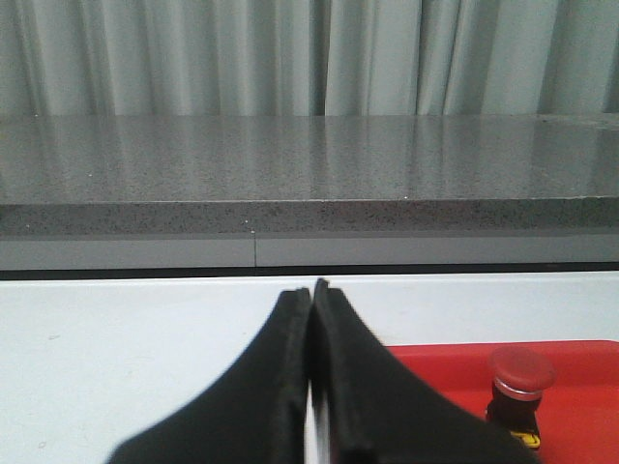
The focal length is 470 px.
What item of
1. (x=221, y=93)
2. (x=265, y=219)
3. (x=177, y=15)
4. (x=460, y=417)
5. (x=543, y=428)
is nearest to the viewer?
(x=460, y=417)

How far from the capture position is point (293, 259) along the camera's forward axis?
58.1 centimetres

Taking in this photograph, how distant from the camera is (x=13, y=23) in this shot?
107.7 centimetres

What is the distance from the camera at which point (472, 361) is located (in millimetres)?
384

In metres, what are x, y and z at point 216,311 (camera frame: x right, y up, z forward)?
(-0.099, -0.107, 0.501)

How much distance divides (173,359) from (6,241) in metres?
0.28

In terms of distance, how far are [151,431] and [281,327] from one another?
3.9 centimetres

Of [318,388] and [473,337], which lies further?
[473,337]

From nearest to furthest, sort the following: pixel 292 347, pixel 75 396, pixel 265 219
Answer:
1. pixel 292 347
2. pixel 75 396
3. pixel 265 219

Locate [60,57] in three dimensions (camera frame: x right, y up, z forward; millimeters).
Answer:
(-568, 348, 1088)

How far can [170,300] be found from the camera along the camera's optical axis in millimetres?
523

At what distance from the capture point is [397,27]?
1.07 meters

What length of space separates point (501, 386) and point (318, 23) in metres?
0.95

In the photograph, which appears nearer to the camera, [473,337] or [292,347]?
[292,347]

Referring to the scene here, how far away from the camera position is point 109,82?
1.11 metres

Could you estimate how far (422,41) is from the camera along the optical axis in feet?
3.61

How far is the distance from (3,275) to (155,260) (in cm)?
18.1

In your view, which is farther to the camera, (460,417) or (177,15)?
(177,15)

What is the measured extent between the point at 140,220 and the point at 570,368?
44.8 centimetres

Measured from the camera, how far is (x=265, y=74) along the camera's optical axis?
1124 mm

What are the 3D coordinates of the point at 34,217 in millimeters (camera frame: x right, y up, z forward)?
(-311, -8, 539)

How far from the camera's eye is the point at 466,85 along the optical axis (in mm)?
1134

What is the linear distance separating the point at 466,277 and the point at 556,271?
0.12 meters
